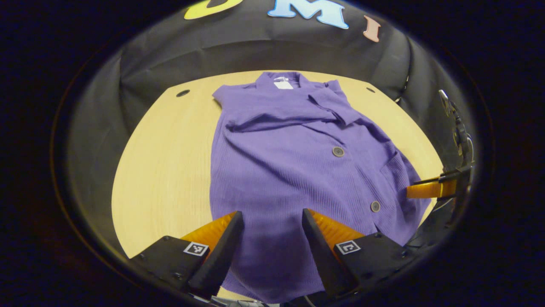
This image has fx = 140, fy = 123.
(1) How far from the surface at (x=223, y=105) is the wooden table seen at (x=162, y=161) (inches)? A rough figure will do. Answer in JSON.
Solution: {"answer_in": 8}
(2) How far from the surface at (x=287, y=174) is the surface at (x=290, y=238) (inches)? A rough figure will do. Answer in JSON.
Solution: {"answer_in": 4}
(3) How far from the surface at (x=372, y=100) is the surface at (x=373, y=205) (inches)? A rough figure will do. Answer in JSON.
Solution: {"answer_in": 21}
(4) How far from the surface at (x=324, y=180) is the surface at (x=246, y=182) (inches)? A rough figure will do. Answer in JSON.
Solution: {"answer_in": 5}
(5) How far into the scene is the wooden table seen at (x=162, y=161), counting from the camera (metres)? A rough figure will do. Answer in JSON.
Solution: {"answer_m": 0.21}
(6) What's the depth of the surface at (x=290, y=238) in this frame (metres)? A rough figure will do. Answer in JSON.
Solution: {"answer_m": 0.14}
